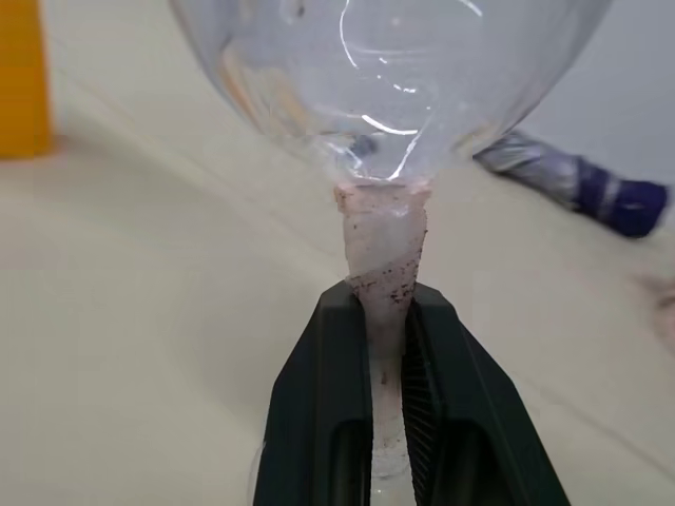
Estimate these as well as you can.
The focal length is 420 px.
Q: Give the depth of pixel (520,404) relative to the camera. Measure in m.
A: 0.064 meters
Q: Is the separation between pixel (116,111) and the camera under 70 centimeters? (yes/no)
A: Yes
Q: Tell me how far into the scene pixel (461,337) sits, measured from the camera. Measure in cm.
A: 7.3 centimeters
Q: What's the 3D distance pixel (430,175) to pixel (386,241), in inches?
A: 0.8 inches
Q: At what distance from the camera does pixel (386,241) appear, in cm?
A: 7.4 centimeters
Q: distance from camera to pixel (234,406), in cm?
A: 14.5 centimeters
